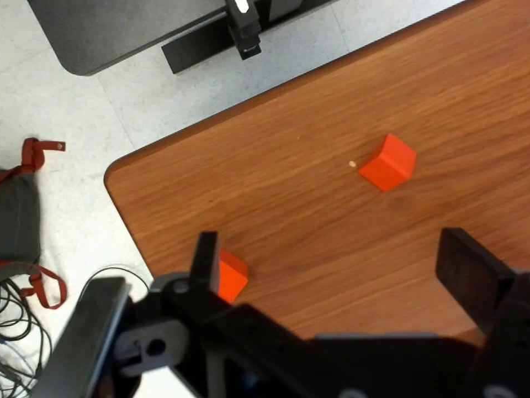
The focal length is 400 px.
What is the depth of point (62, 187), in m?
1.065
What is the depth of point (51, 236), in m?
1.098
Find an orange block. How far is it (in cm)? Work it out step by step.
Pixel: (387, 170)
Endpoints: (375, 185), (407, 146)
Size in the image = √((407 - 375)² + (185 - 146)²) = 50 px
True size ≈ 3.8 cm
Distance from the camera = focal length × true size / size in the image = 400 × 3.8 / 50 = 30.4 cm
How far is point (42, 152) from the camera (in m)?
1.035
